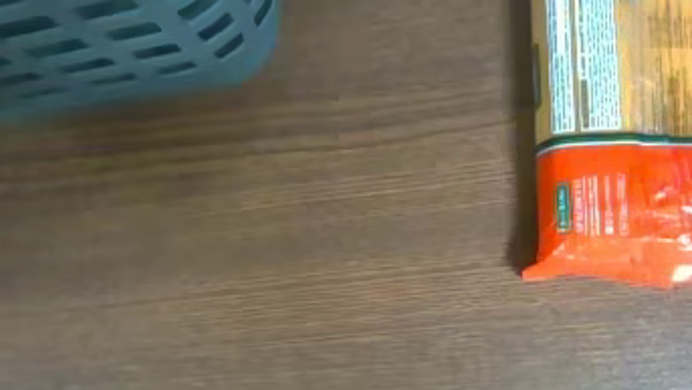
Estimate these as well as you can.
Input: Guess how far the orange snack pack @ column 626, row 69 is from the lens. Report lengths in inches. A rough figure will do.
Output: It's roughly 12 in from the lens.
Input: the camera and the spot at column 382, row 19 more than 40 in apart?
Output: nope
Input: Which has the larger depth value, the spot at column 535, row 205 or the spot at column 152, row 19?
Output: The spot at column 535, row 205.
